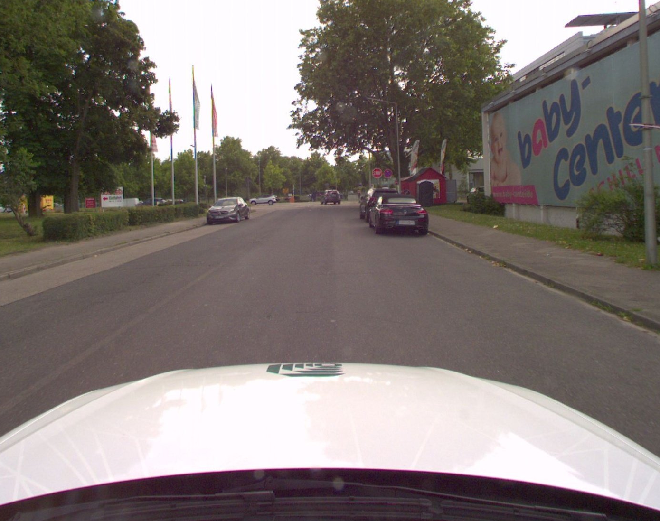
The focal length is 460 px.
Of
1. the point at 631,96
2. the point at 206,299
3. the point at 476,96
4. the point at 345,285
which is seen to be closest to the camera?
the point at 206,299

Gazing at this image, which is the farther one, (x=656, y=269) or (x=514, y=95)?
(x=514, y=95)

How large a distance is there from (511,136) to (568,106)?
22.6ft

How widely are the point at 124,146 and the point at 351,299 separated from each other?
109ft

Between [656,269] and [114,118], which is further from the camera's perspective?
[114,118]

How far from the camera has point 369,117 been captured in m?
38.7

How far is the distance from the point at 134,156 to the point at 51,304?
101ft

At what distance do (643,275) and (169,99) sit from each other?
3846 cm

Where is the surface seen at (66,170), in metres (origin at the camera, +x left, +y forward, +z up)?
(20.58, 33.81, 6.88)

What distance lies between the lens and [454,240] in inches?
551

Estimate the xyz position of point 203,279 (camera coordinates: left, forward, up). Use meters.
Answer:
(2.30, 8.25, -0.31)

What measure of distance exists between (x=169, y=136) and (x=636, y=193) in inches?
1240

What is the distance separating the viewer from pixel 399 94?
122 feet

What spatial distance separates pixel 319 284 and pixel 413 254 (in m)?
4.17

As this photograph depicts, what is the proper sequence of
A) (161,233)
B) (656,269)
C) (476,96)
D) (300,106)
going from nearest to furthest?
(656,269)
(161,233)
(476,96)
(300,106)

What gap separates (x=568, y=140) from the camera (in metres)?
21.4

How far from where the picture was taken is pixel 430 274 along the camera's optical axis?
8555mm

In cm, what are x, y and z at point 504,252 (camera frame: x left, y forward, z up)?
(-395, 1102, 24)

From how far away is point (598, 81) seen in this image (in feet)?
61.4

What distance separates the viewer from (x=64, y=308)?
6.52m

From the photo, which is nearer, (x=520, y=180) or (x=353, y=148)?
(x=520, y=180)

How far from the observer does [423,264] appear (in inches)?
382

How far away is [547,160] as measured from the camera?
23656 millimetres
